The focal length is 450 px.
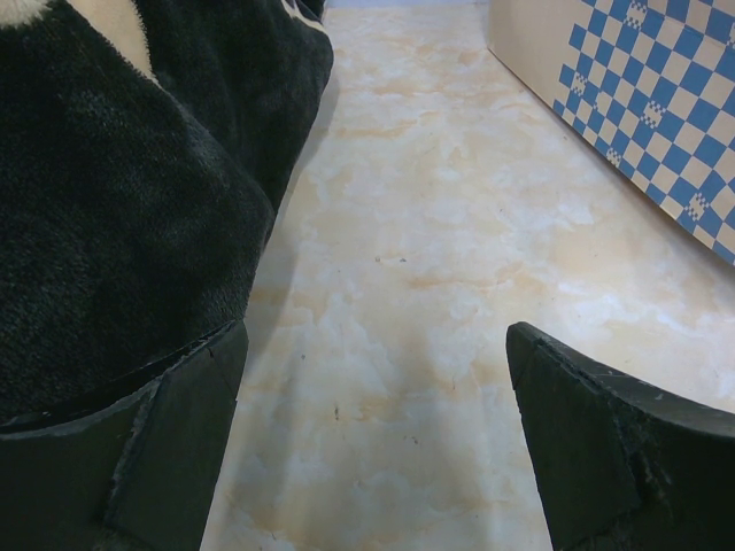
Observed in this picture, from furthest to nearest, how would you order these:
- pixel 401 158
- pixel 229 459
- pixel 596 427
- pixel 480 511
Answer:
1. pixel 401 158
2. pixel 229 459
3. pixel 480 511
4. pixel 596 427

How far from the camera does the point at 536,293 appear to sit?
234mm

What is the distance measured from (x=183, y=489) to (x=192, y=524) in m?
0.012

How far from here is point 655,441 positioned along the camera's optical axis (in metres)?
0.070

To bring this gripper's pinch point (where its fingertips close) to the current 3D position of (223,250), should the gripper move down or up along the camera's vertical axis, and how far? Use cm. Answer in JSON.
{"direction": "up", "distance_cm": 2.9}

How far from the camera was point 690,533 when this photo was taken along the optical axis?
6.6 cm

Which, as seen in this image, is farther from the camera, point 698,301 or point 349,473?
point 698,301

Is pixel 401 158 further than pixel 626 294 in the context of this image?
Yes

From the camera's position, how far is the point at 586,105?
0.889 feet

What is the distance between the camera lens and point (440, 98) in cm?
33.2

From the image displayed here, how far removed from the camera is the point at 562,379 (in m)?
0.104

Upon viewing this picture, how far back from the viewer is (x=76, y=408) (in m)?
0.079

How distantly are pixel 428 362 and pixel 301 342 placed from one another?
0.217 feet

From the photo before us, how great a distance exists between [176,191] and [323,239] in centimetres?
12.2

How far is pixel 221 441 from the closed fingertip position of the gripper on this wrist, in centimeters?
5.7

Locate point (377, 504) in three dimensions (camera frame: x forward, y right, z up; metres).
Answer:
(0.187, 0.002, -0.096)

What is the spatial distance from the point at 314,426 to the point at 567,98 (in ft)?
0.826

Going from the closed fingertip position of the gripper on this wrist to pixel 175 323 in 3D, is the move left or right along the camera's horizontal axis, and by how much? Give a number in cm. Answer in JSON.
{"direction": "left", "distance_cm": 7.3}

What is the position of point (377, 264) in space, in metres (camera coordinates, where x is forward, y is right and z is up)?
(0.254, 0.002, 0.007)

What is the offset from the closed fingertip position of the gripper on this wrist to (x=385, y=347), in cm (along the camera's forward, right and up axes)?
(7.7, 0.5, -1.7)

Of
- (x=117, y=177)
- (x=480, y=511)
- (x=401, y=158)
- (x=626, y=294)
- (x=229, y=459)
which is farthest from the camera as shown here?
(x=401, y=158)

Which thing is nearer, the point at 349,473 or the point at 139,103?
the point at 139,103

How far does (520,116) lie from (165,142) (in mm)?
248

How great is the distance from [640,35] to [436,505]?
240 mm

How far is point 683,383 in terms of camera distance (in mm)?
201

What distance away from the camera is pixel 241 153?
21.8cm

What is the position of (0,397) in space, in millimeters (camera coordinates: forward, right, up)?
(115, -97, -32)
